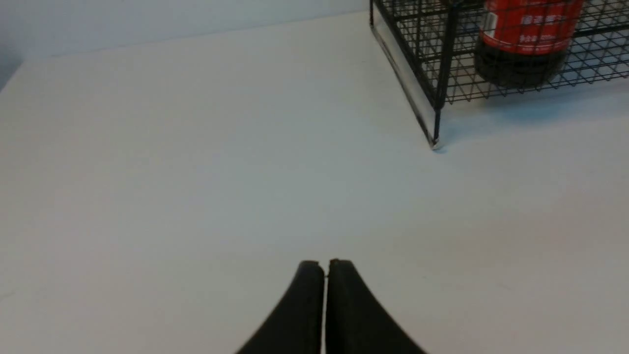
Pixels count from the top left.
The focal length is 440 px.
the surface at [31, 24] depth (from camera) (cm): 52.5
more remote of the surface at [80, 185] and the surface at [495, 217]: surface at [80, 185]
3D dist the surface at [344, 223] to the surface at [495, 217] (cm): 10.2
the surface at [418, 253] distance from the surface at [80, 185] (cm): 27.3
